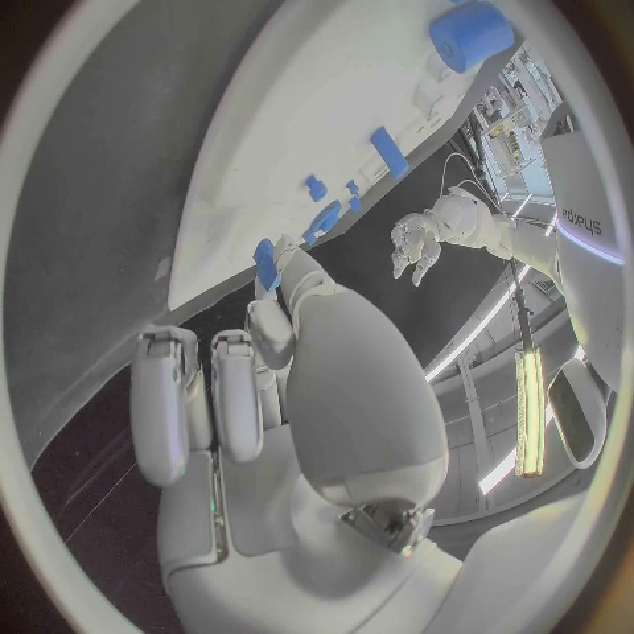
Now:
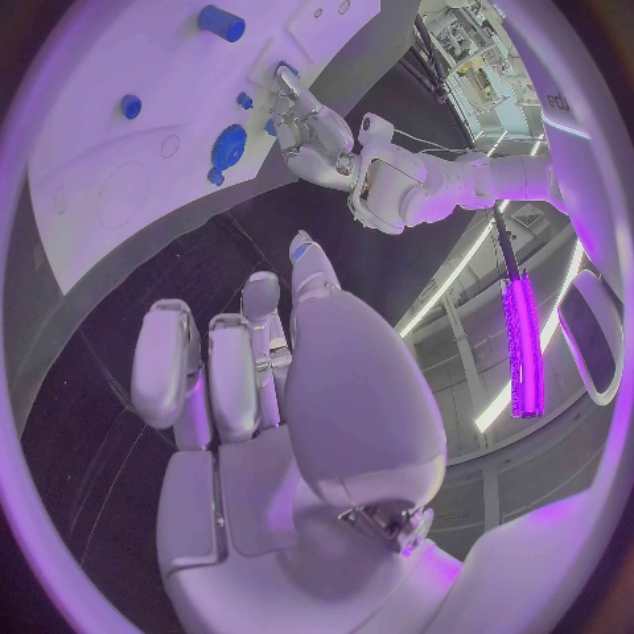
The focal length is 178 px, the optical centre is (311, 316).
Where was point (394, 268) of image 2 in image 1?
[417, 326]
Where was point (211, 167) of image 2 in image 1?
[308, 228]
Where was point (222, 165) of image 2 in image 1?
[317, 228]
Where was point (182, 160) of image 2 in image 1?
[297, 221]
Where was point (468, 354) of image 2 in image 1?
[478, 416]
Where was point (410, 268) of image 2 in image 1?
[432, 328]
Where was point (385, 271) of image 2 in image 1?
[408, 327]
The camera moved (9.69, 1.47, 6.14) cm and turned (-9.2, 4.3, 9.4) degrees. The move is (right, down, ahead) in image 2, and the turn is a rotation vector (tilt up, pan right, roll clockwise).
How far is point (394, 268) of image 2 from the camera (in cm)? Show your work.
Same point in image 1: (417, 326)
Lens distortion: too large to triangulate
Estimated depth ≈ 120.8 cm
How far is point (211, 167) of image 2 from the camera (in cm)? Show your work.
Same point in image 1: (308, 228)
Lens distortion: too large to triangulate
Estimated depth ≈ 20.5 cm
